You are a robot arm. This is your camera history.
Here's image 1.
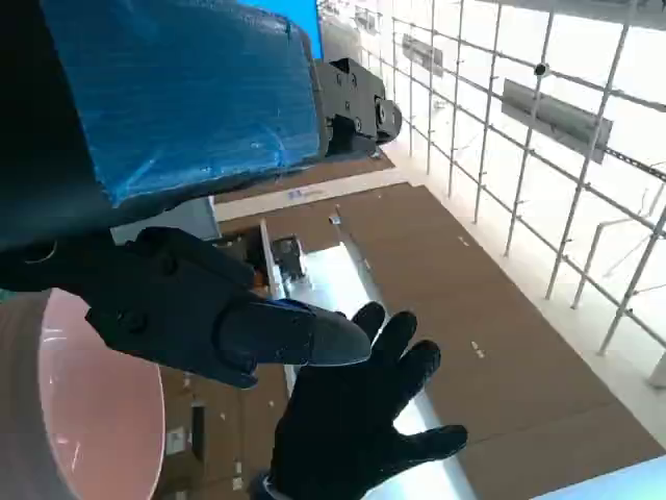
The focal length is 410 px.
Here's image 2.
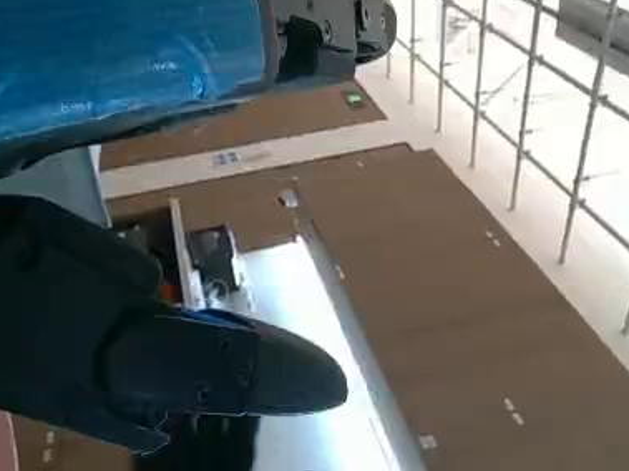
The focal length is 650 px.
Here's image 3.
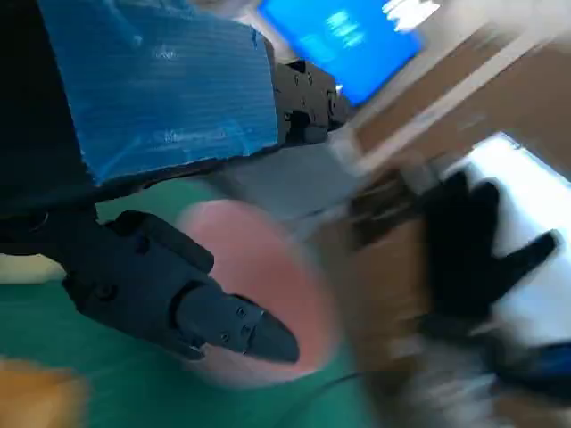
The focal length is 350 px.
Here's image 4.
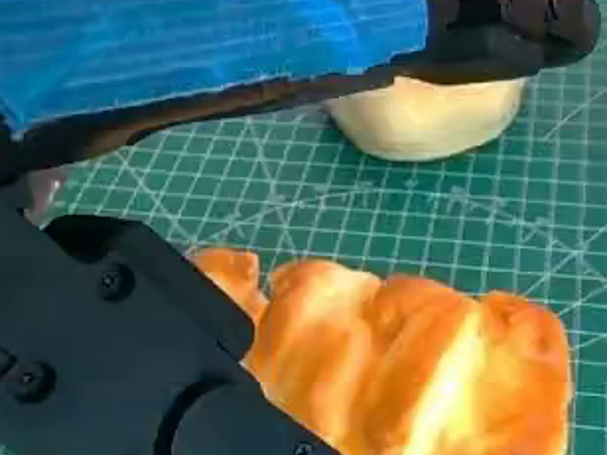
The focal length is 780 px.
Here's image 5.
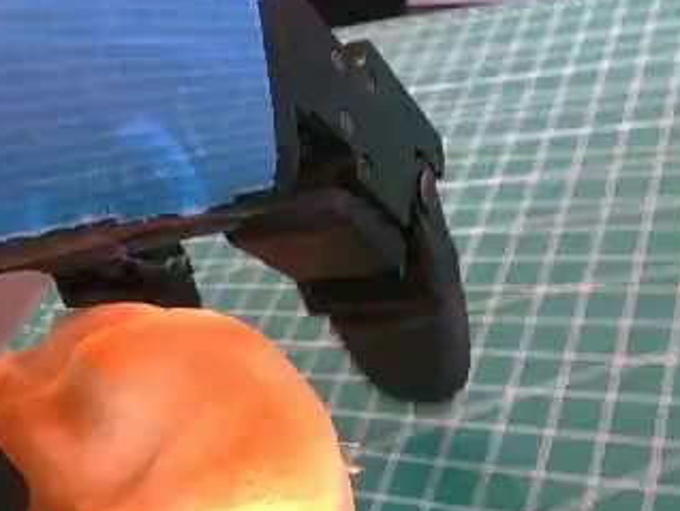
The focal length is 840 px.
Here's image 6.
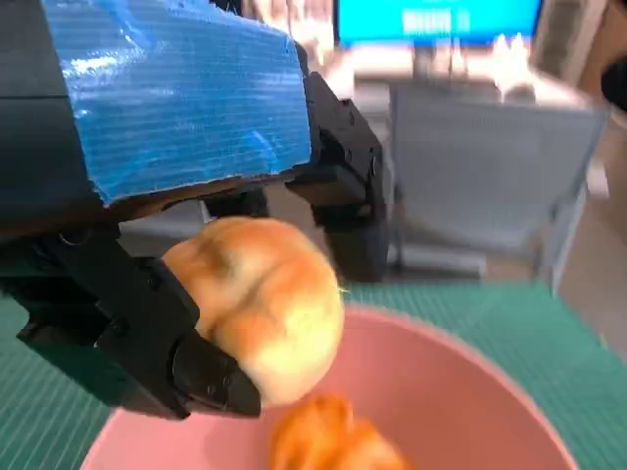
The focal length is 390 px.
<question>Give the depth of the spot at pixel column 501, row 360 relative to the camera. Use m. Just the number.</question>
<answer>0.33</answer>
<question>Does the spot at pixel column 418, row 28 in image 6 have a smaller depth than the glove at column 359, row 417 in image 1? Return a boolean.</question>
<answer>False</answer>
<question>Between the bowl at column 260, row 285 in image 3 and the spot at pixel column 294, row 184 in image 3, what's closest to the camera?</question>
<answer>bowl at column 260, row 285 in image 3</answer>
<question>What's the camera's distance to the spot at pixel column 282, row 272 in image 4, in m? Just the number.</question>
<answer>0.20</answer>
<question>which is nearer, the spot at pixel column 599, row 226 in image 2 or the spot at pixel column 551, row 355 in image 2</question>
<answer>spot at pixel column 551, row 355 in image 2</answer>
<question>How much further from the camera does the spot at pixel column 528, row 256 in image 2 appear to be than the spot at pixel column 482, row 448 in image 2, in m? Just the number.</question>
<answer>0.87</answer>
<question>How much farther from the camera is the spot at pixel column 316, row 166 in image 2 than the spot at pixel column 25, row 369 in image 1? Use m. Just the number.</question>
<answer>3.75</answer>
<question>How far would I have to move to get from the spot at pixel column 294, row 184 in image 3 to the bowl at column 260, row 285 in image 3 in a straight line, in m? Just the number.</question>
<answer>0.93</answer>
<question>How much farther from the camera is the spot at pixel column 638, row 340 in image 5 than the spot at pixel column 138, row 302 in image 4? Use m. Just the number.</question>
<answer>0.09</answer>
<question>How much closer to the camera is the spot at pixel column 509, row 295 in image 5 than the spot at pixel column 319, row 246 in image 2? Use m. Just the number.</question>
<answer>3.20</answer>
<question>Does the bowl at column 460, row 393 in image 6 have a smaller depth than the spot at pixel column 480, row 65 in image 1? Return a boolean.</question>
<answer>True</answer>
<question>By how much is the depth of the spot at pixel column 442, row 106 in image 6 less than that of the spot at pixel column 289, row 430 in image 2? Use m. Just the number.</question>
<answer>1.80</answer>
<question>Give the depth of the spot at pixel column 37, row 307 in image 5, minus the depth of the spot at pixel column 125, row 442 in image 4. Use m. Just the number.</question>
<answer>0.17</answer>
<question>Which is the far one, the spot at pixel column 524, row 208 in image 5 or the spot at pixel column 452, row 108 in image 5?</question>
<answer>spot at pixel column 452, row 108 in image 5</answer>
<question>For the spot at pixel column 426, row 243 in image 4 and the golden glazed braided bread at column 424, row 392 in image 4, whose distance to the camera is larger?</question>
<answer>spot at pixel column 426, row 243 in image 4</answer>
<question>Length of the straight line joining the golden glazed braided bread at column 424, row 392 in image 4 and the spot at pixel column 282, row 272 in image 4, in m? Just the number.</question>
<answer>0.05</answer>
